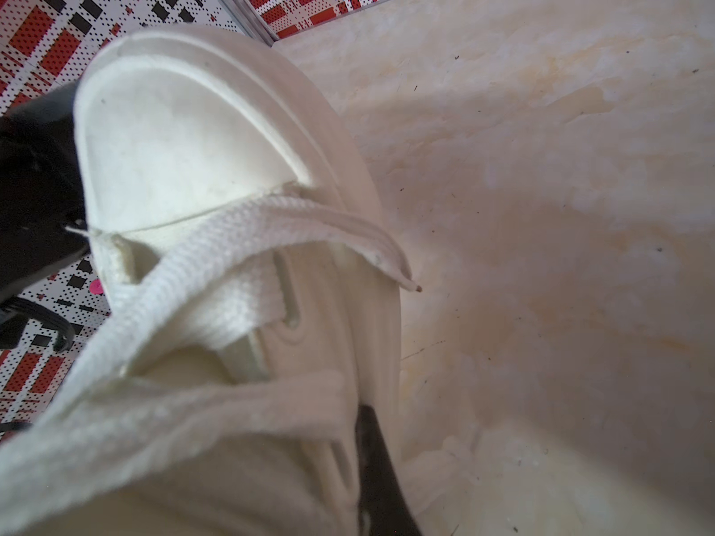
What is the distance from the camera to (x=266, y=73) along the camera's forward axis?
7.6cm

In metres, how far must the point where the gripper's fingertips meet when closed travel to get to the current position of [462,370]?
0.130

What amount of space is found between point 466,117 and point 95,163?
282 millimetres

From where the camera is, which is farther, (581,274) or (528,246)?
(528,246)

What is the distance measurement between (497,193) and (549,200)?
0.035 meters

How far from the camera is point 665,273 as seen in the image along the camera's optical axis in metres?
0.168

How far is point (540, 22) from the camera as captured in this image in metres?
0.276

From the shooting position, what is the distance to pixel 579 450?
160 millimetres

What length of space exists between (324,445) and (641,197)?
0.227 meters

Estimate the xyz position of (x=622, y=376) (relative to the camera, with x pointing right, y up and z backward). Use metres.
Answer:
(0.139, -0.053, -0.162)

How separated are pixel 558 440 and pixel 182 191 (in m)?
0.207

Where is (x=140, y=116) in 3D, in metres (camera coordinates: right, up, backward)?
(-0.057, 0.037, -0.077)

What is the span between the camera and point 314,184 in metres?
0.076

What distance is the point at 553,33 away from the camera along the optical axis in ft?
0.866

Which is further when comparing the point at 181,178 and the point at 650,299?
the point at 650,299

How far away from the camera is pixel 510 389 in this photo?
0.185 metres

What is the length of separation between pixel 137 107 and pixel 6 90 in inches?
23.97

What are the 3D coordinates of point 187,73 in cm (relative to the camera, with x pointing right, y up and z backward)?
(-4.1, 4.4, -7.1)

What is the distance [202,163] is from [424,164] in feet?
0.797

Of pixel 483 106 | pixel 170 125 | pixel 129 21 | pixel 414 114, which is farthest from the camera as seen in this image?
pixel 129 21

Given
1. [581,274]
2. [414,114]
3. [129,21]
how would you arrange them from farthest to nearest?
[129,21]
[414,114]
[581,274]

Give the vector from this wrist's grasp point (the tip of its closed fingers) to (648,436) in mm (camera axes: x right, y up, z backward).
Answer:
(142, -27, -54)

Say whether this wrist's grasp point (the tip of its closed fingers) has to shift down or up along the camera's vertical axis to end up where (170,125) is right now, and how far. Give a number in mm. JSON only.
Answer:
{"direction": "up", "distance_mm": 84}

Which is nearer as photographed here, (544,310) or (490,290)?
(544,310)

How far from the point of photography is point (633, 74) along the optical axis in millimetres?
215

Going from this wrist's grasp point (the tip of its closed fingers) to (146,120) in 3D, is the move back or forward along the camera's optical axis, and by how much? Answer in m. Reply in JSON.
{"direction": "back", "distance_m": 0.019}

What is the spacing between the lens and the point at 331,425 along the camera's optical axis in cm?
7.6
